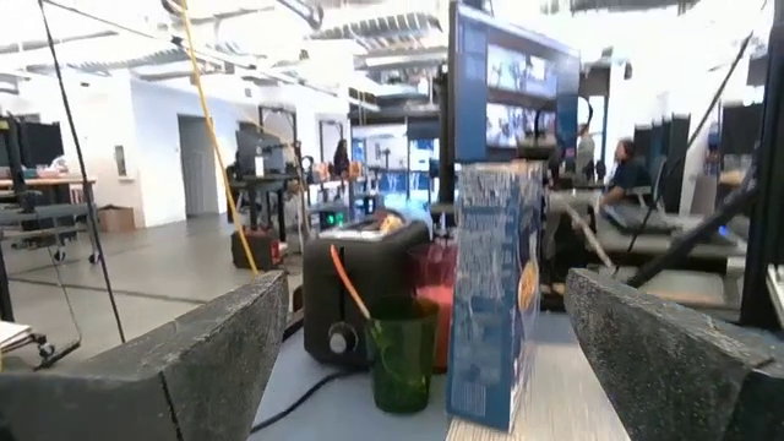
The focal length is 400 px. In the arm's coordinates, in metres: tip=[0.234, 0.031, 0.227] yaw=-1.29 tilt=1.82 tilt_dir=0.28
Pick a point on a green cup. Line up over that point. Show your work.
Green cup: at (402, 355)
Going straight down, the gripper lands: below the image
Gap right in the image: about -0.006 m
Gap up in the image: about 0.292 m
Image right, in the arm's axes = (cos(yaw), sin(yaw)) = (cos(-1.29), sin(-1.29)) = (0.277, -0.961)
Image up, in the arm's axes = (-sin(yaw), cos(yaw)) = (0.961, 0.277)
Move = gap right * image right + gap up * image up = -0.006 * (0.277, -0.961) + 0.292 * (0.961, 0.277) = (0.279, 0.087) m
Goal = tip + move = (0.234, 0.031) + (0.279, 0.087) = (0.513, 0.118) m
Length of the move = sqrt(0.279^2 + 0.087^2) = 0.292 m
Lined up already (within 0.02 m)? 0.292 >= 0.02, so no
